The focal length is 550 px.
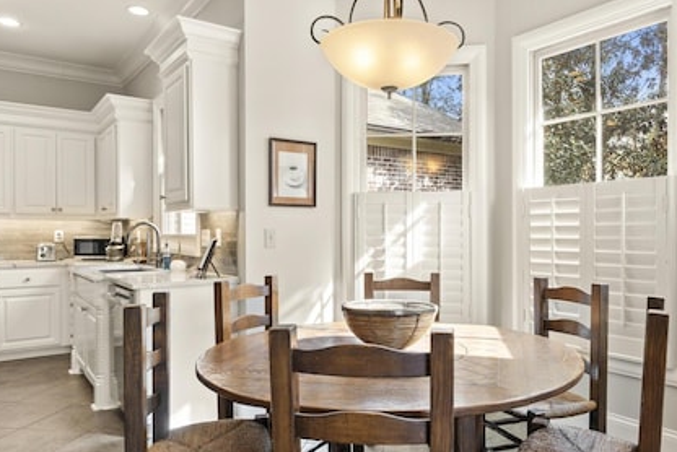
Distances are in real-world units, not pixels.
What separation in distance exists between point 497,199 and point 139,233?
375cm

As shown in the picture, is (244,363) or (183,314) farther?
(183,314)

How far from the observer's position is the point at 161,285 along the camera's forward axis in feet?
10.9

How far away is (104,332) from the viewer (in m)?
3.84

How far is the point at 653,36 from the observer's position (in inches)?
115

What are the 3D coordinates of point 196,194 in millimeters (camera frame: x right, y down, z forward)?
(-889, -192, 3622)

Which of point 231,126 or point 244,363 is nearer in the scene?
point 244,363

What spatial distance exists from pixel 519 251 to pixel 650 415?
6.72 ft

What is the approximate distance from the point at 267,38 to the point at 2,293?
357 centimetres

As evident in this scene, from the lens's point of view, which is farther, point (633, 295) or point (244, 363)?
point (633, 295)

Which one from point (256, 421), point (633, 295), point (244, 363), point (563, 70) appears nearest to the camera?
point (244, 363)

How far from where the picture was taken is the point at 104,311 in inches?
151

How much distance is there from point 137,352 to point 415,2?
123 inches

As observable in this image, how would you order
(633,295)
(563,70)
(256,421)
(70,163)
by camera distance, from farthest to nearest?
(70,163) → (563,70) → (633,295) → (256,421)

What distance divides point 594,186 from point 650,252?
48cm

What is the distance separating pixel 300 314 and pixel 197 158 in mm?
1213

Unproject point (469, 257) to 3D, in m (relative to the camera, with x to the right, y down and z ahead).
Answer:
(0.89, 0.22, 3.62)

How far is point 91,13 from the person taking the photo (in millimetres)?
4996

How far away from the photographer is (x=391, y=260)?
12.2 ft

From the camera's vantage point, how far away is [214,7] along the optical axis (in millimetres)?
4141

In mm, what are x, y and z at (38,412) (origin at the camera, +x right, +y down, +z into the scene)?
(-2006, 1264, 3842)

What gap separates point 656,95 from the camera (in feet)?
9.42

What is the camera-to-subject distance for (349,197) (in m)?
3.87
